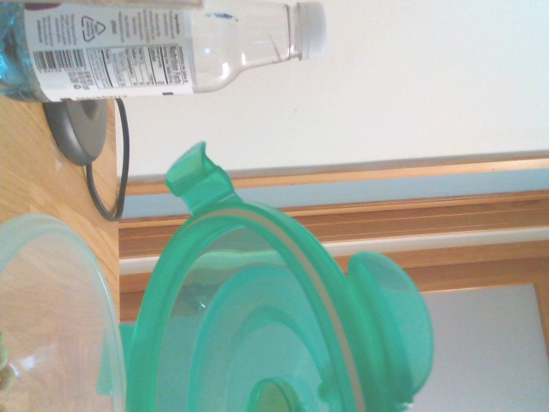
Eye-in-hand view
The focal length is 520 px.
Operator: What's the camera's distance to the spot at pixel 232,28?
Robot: The spot at pixel 232,28 sits about 0.30 m away.
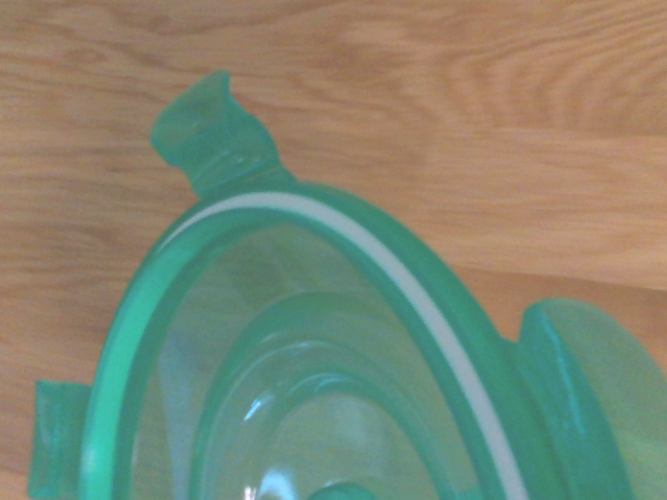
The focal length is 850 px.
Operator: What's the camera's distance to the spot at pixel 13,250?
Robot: The spot at pixel 13,250 sits about 0.34 m away.
